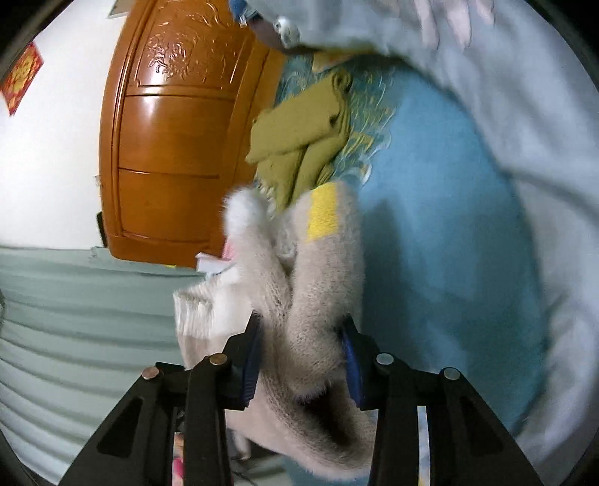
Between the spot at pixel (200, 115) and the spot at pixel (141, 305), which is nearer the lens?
spot at pixel (200, 115)

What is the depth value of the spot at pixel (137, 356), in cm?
104.1

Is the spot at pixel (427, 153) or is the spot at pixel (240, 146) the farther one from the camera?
spot at pixel (240, 146)

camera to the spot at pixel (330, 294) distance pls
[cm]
10.6

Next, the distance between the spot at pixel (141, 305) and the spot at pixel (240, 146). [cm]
101.7

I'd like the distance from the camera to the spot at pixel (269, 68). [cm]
49.2

